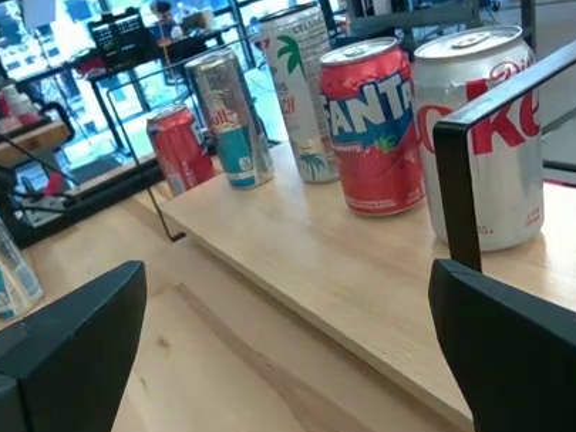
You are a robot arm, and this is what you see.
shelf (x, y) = (x=370, y=280)
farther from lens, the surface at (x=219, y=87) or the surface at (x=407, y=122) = The surface at (x=219, y=87)
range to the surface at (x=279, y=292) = 33 cm
